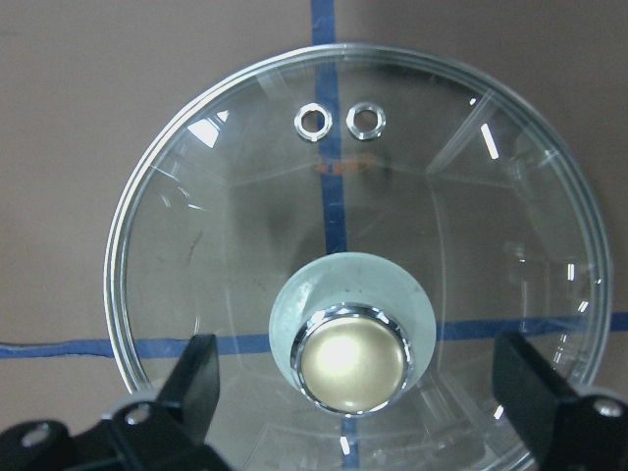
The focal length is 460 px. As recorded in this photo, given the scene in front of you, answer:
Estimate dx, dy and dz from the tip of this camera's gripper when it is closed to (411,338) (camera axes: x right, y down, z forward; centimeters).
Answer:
(2.2, 0.0, 1.3)

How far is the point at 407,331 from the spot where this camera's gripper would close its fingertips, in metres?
0.02

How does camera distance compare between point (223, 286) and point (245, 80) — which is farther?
point (223, 286)

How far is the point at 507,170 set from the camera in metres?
0.21

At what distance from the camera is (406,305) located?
6.80 inches

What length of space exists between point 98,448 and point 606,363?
0.23 meters

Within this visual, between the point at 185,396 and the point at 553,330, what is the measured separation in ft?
0.62

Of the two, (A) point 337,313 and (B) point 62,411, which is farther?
(B) point 62,411

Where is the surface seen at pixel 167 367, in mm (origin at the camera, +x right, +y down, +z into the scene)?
(-81, 70, 241)

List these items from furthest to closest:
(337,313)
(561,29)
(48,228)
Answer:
(48,228) > (561,29) > (337,313)

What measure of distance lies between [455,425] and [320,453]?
0.242ft

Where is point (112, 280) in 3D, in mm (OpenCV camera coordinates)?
(-103, 23, 226)

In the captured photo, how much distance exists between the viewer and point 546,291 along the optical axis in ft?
0.73

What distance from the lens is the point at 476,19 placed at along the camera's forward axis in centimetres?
19.9

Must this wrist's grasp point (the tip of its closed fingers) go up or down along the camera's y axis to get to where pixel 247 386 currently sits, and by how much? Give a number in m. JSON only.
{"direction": "down", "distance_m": 0.042}

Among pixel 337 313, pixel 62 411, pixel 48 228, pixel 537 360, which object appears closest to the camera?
pixel 537 360

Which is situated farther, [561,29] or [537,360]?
[561,29]

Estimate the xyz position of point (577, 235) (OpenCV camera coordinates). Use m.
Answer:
(0.121, 0.001, 0.217)

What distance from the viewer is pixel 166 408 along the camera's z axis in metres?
0.11

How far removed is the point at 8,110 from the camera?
0.22 metres

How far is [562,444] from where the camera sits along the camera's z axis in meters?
0.08

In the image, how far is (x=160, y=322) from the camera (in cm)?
23.6

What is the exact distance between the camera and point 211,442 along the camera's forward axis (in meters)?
0.25

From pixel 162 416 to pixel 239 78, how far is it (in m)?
0.15

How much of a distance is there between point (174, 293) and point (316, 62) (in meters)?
0.13

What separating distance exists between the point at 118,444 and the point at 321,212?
146 millimetres

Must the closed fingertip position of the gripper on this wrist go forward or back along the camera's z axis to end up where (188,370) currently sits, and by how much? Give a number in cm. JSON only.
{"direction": "back", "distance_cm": 3.9}
